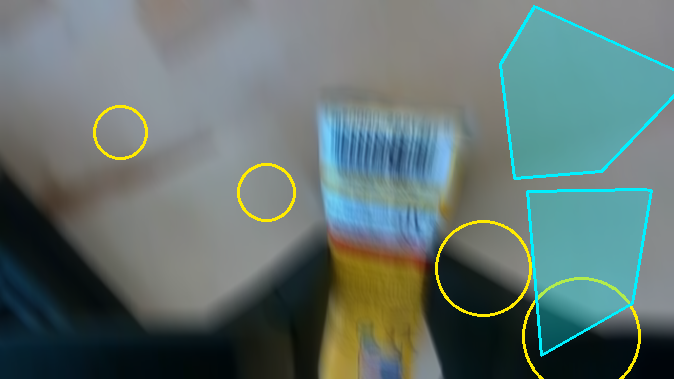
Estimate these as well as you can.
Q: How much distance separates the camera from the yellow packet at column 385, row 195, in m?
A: ~0.083 m.
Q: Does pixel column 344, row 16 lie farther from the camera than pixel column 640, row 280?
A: No.
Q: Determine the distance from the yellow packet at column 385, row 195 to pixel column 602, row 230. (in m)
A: ~0.076 m.
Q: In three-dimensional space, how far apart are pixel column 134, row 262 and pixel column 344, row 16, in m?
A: ~0.123 m.
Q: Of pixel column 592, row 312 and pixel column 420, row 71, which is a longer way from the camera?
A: Pixel column 592, row 312.
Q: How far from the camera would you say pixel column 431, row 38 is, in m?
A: ~0.087 m.
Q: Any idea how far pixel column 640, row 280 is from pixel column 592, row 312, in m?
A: ~0.019 m.
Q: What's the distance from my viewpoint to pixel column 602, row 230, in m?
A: ~0.106 m.
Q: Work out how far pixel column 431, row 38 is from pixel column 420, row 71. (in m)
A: ~0.008 m.
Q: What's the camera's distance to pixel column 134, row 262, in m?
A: ~0.137 m.
